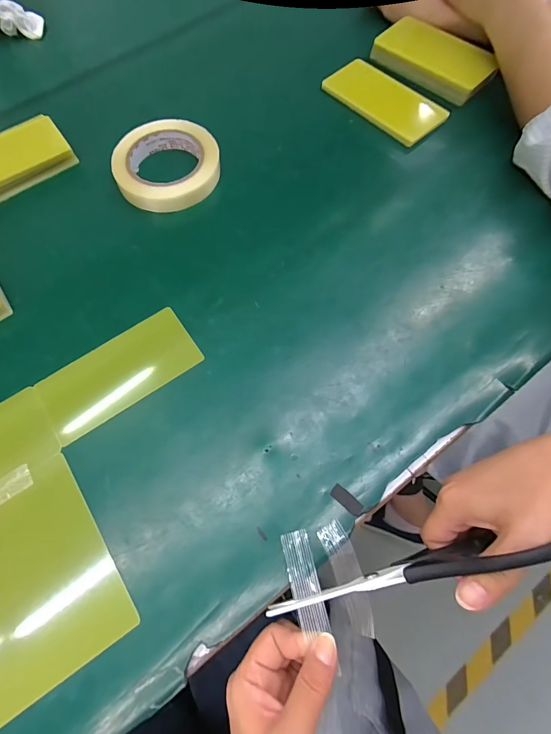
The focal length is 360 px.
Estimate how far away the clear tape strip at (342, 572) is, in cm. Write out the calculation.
Edge pixels: (328, 523), (373, 638)
True size ≈ 9.2 cm
Size in the image = √((373 − 328)² + (638 − 523)²) = 123 px
Distance = focal length × true size / size in the image = 360 × 9.2 / 123 = 26.9 cm
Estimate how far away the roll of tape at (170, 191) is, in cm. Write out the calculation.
Edge pixels: (110, 166), (220, 166)
True size ≈ 12.2 cm
Size in the image = 220 − 110 = 110 px
Distance = focal length × true size / size in the image = 360 × 12.2 / 110 = 39.9 cm
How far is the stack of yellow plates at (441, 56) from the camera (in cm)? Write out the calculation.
Edge pixels: (382, 32), (483, 85)
True size ≈ 13.6 cm
Size in the image = √((483 − 382)² + (85 − 32)²) = 114 px
Distance = focal length × true size / size in the image = 360 × 13.6 / 114 = 42.9 cm
